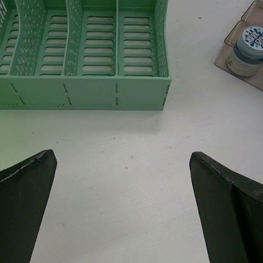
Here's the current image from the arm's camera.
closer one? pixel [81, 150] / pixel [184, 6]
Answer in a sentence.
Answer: Pixel [81, 150] and pixel [184, 6] differ in depth, and the closer of them is pixel [81, 150].
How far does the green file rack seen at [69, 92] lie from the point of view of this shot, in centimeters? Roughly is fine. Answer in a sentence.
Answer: From where the picture was taken, the green file rack seen at [69, 92] is about 39 centimetres away.
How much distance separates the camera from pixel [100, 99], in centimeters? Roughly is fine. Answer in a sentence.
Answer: From where the picture was taken, pixel [100, 99] is about 41 centimetres away.
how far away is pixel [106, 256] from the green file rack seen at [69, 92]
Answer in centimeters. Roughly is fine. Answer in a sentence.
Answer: The actual distance between the green file rack seen at [69, 92] and pixel [106, 256] is close to 25 centimetres.
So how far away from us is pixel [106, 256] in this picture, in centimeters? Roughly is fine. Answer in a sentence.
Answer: The camera is separated from pixel [106, 256] by 34 centimetres.
